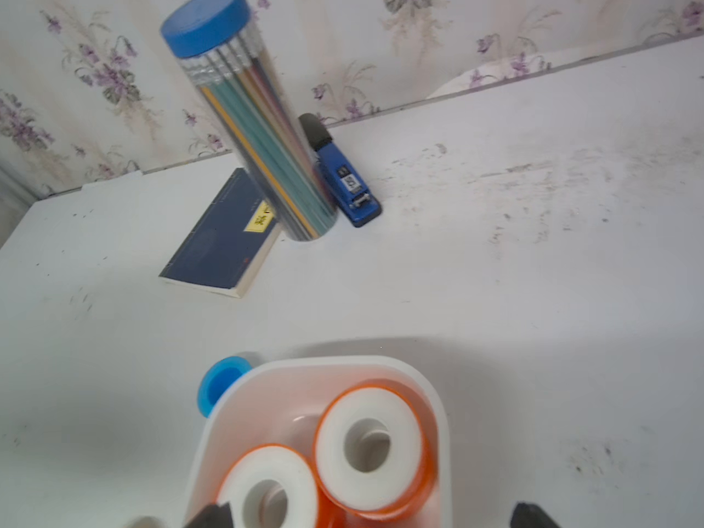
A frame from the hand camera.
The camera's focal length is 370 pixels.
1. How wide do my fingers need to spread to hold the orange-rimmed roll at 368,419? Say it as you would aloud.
Three inches
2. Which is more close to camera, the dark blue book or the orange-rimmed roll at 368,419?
The orange-rimmed roll
